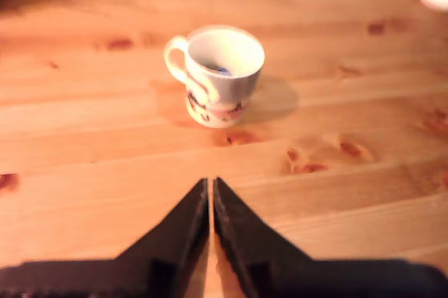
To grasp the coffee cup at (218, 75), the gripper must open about 8.8 cm.
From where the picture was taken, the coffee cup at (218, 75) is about 34.4 cm away.
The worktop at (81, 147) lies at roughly 37.1 cm from the camera.
